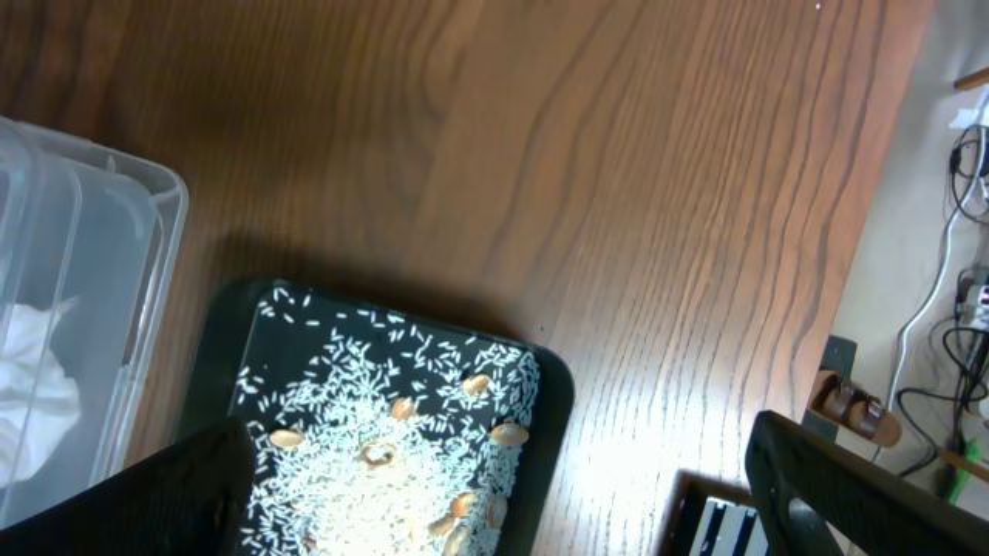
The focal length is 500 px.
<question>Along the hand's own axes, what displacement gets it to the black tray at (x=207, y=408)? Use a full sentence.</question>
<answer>You'd move 15.7 cm to the left, 11.0 cm down and 14.7 cm forward.</answer>
